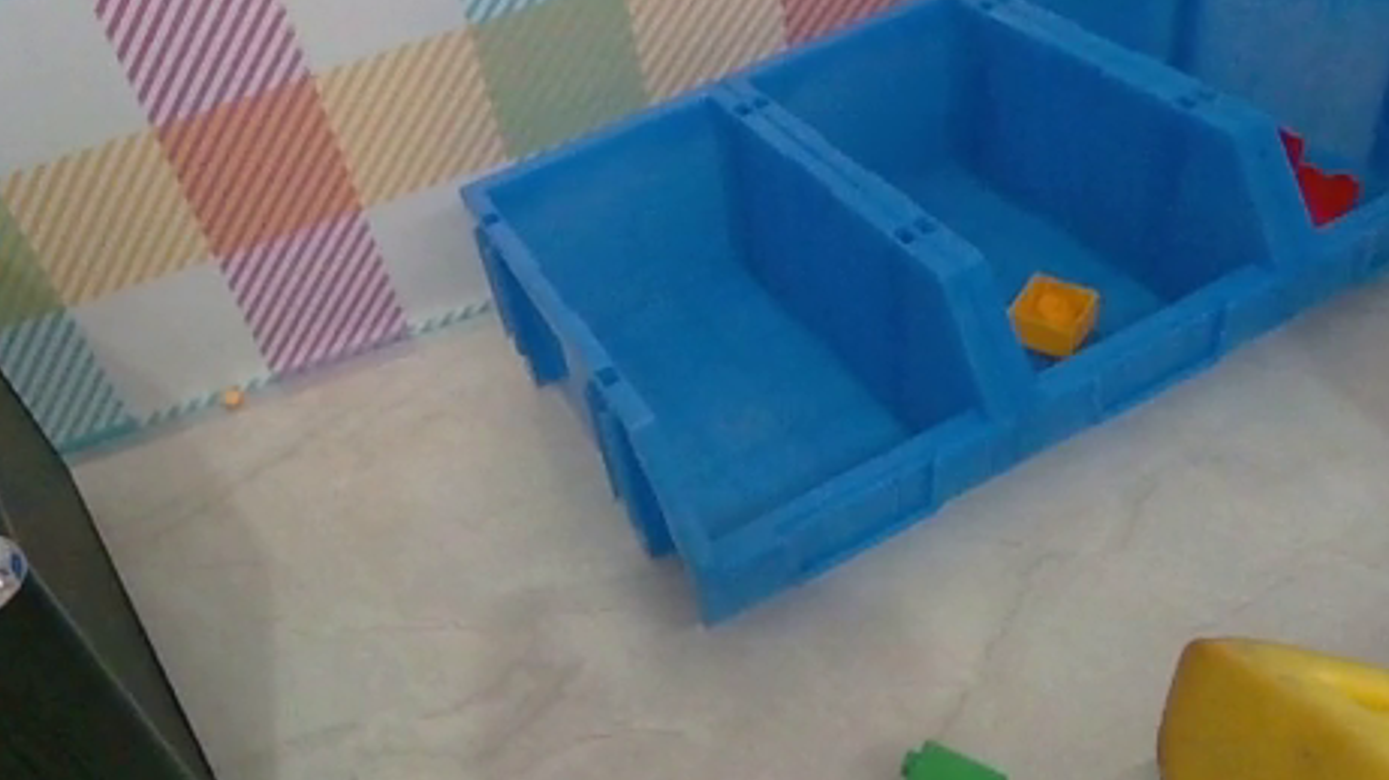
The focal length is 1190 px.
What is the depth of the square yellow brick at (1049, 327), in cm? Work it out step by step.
Actual size ≈ 3.7 cm
Opposite edges: (1042, 354), (1062, 282)
Size in pixels = √((1062 − 1042)² + (354 − 282)²) = 75 px
Depth = focal length × actual size / size in pixels = 1190 × 3.7 / 75 = 58.7 cm
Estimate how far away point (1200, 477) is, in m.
0.51
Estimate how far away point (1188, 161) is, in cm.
53.2
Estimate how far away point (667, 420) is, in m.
0.60
